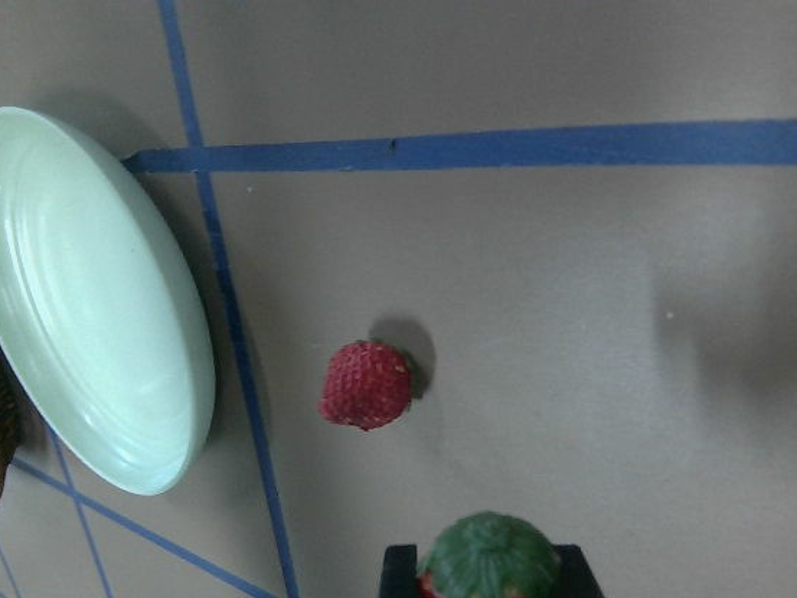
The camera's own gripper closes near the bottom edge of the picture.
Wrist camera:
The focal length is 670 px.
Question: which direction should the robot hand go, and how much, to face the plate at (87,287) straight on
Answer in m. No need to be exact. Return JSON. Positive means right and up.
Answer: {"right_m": -0.20, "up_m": 0.07}

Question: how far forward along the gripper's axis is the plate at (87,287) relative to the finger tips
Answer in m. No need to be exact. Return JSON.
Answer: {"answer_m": 0.20}

